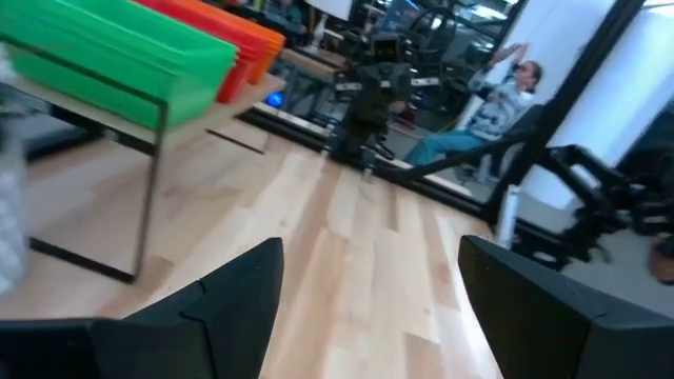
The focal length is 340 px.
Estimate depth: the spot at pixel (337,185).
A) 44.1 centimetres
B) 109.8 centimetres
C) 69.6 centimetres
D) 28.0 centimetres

C

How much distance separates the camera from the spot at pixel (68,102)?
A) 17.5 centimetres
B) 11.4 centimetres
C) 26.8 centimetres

C

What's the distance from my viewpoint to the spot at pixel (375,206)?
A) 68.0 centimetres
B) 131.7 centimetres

A

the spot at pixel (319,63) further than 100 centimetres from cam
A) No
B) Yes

B

